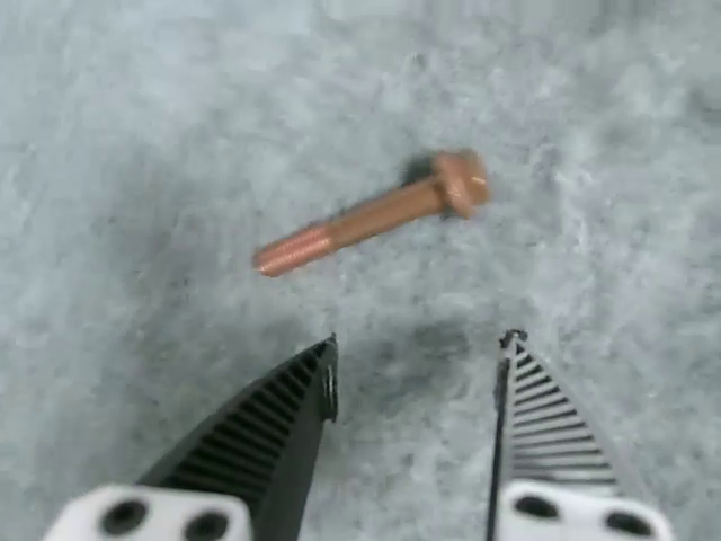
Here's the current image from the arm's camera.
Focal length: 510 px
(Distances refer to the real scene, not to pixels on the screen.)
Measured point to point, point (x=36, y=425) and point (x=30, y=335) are 0.037 meters apart.
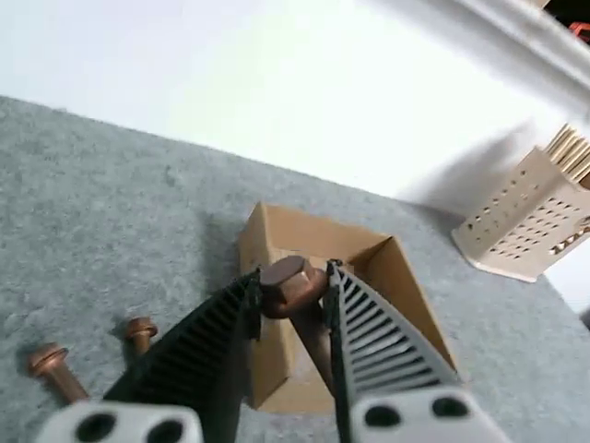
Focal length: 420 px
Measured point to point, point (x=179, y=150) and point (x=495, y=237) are 0.427 meters apart.
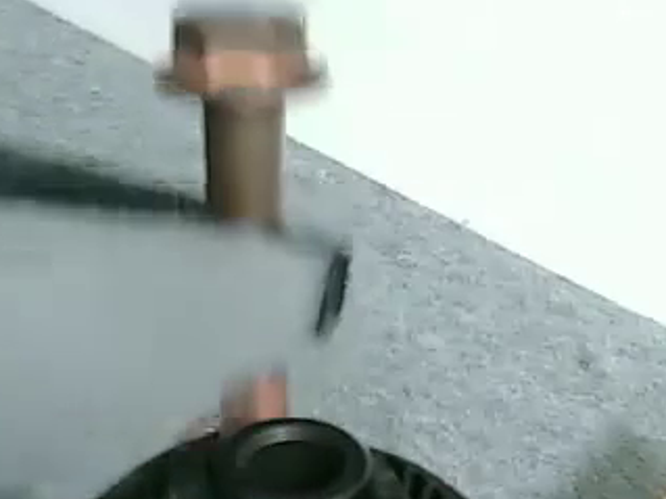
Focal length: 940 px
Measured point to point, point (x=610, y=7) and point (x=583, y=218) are 0.109 meters apart.
